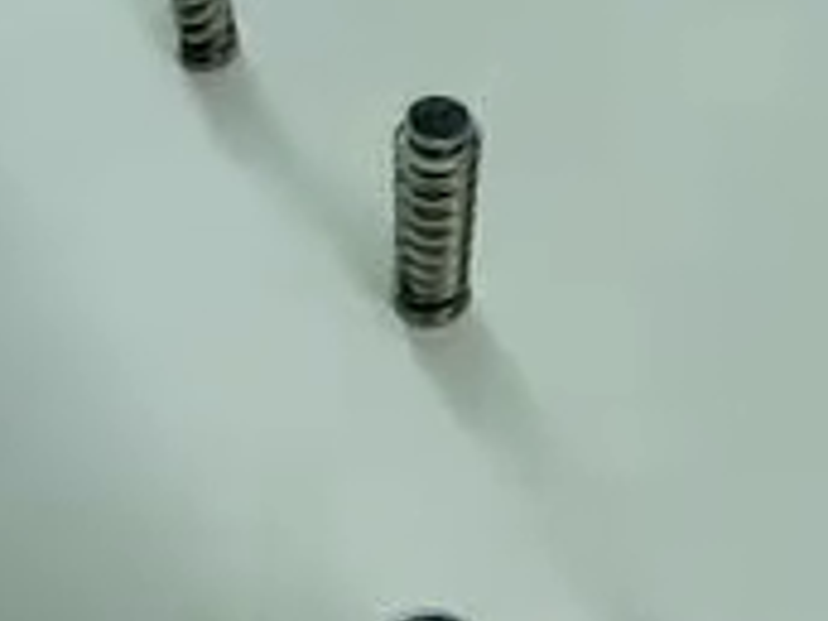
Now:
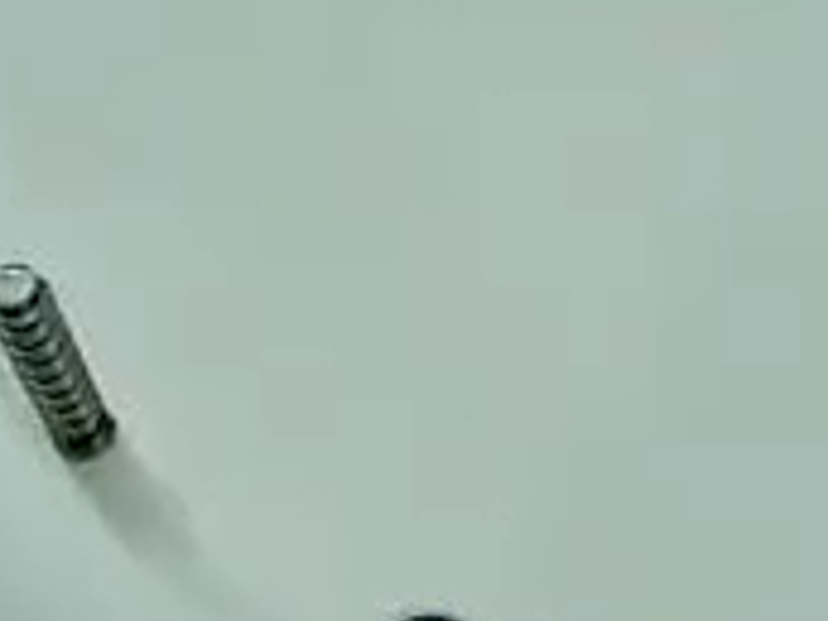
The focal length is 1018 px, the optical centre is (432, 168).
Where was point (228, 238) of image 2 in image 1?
[598, 99]
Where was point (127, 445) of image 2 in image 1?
[473, 309]
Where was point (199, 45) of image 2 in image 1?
out of view
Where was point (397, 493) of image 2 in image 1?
[775, 425]
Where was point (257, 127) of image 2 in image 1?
out of view
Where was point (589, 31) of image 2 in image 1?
out of view
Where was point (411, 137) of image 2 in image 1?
[790, 31]
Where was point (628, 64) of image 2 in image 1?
out of view
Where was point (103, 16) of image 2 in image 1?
out of view
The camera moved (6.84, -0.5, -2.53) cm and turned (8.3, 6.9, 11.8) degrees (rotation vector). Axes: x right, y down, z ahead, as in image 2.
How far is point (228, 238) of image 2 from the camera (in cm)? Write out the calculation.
Same point in image 1: (598, 99)
Lens distortion: small
Without the rotation = (598, 99) rotated by (-8.3, -6.9, -11.8) degrees = (472, 226)
Shift in x = 472 − 228 = 244 px
Pixels from centre = 472 − 432 = 40 px
Depth = (focal length × move right − pixels from centre × move ahead) / shift = (1018 × 6.84 − 40 × (-2.53)) / 244 = (6963.12 − (-101.2)) / 244 = 7064.32 / 244 = 29.0 cm
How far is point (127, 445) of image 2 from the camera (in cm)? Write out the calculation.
Same point in image 1: (473, 309)
Lens distortion: too large to triangulate
Depth ≈ 23.4 cm
